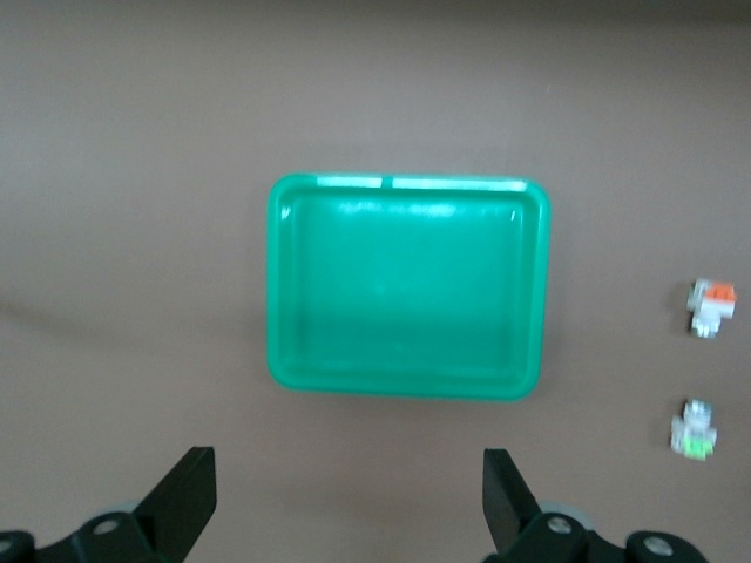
(1) Which direction and how far sideways to align the fingertips with the green tray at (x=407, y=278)?
Solution: 4.5 cm right
(2) fingertips to the green tray, forward component along the gripper's axis only?
Solution: 40.9 cm
(3) How much higher or lower than the tool line is the green tray, as seen by the wrist camera?
Solution: 3.7 cm up
